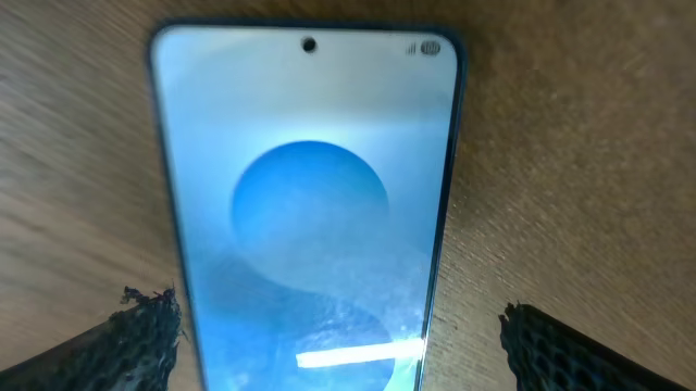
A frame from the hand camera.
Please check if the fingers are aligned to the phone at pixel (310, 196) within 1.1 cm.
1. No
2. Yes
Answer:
1
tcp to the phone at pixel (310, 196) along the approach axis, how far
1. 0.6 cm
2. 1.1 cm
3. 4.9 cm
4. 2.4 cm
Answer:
4
